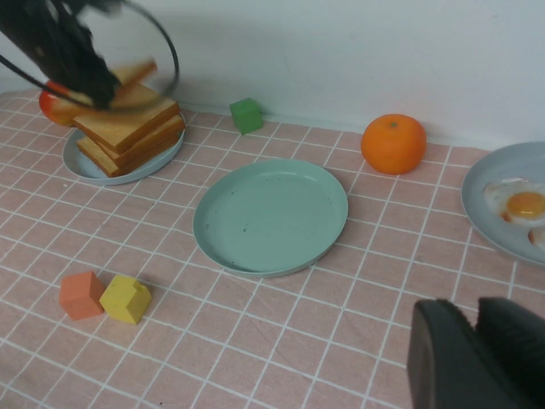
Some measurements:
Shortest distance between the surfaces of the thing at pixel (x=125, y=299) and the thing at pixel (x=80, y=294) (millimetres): 13 millimeters
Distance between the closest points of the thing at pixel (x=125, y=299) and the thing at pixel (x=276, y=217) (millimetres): 81 millimeters
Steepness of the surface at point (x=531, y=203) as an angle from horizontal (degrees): 5 deg
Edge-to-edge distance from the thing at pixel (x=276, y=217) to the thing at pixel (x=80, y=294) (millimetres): 116 millimeters
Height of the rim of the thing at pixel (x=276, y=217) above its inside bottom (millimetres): 13 millimeters
